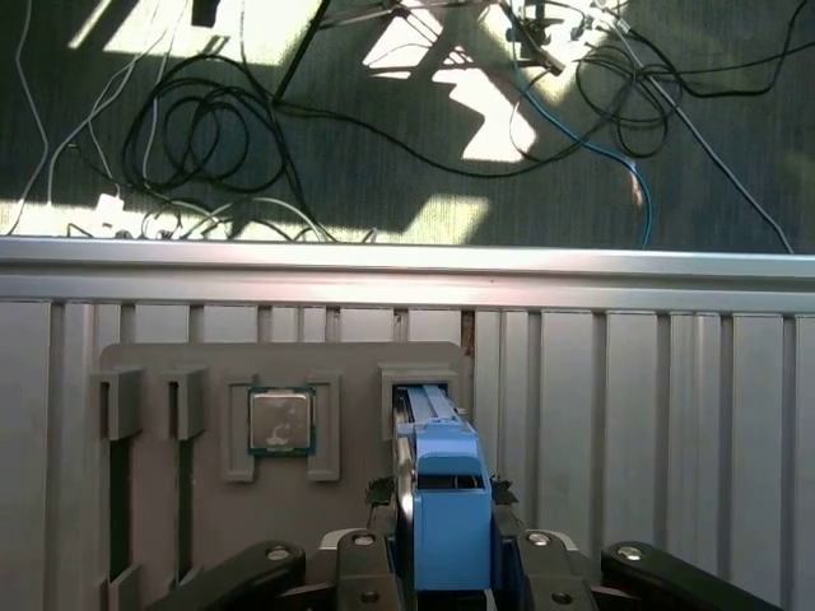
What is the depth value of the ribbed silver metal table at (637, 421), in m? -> approximately 0.300 meters
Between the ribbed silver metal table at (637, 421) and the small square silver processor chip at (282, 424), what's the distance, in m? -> approximately 0.207 meters
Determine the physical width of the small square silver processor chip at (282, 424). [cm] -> approximately 3.5 centimeters
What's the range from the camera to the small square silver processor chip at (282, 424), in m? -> approximately 0.272 meters
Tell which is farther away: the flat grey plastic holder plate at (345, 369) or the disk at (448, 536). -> the flat grey plastic holder plate
